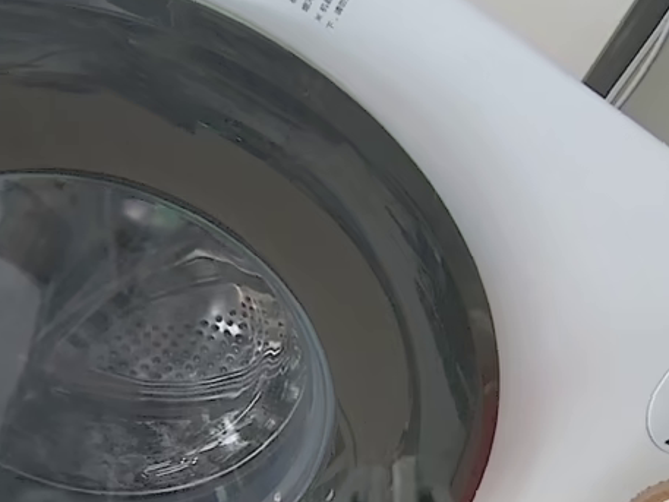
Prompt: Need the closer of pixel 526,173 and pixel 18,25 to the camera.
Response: pixel 18,25

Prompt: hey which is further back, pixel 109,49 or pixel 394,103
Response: pixel 394,103

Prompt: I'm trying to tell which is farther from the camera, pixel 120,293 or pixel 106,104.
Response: pixel 120,293

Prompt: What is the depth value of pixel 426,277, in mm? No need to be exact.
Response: 381 mm

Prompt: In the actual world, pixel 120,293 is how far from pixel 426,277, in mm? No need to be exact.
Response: 193 mm

